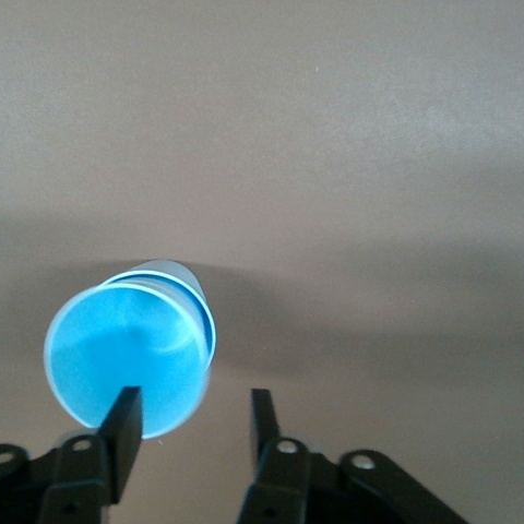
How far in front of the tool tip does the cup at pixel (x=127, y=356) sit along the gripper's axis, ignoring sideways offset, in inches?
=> about 4.3 inches
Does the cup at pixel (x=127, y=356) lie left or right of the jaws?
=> left
